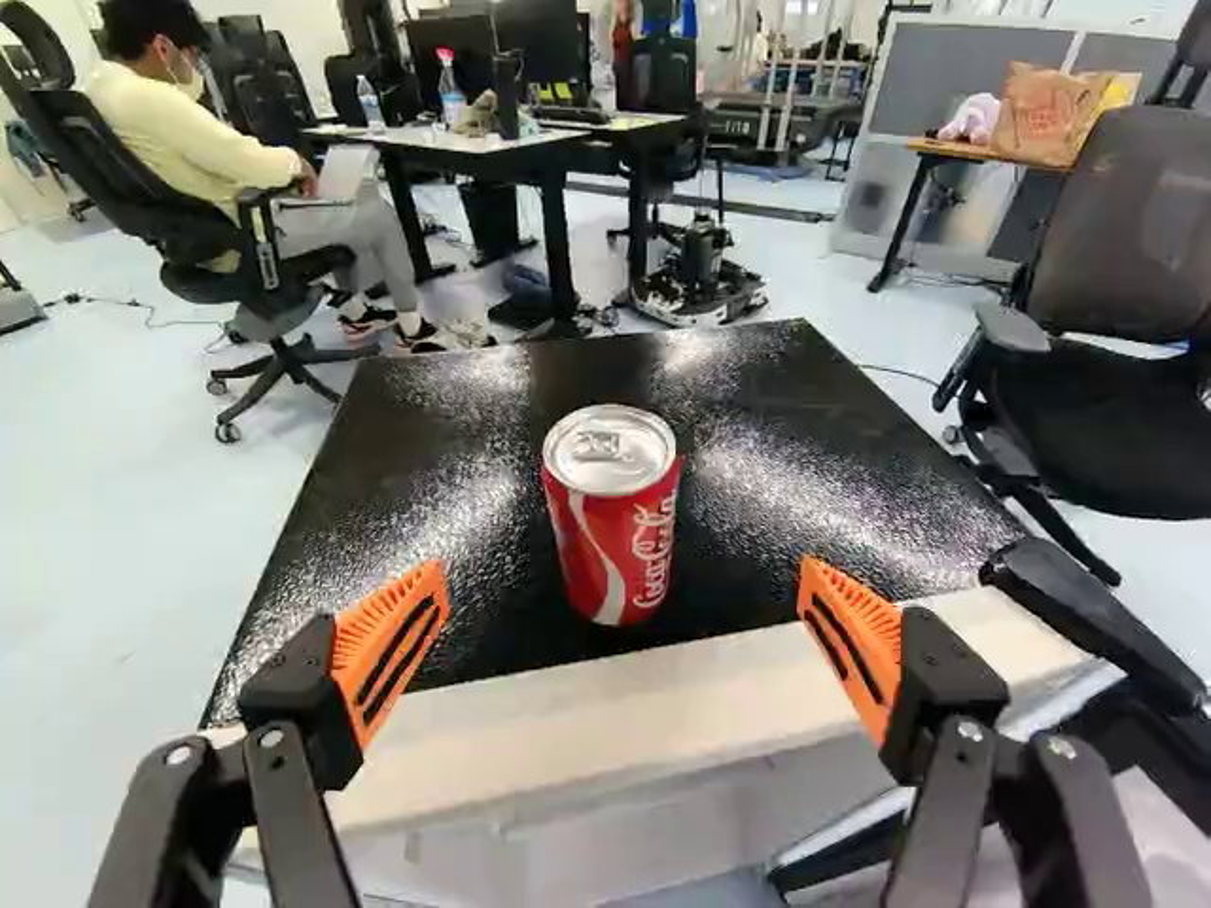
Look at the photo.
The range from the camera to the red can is 174 mm.
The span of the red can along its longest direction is 108 mm.
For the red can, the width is 52 mm.
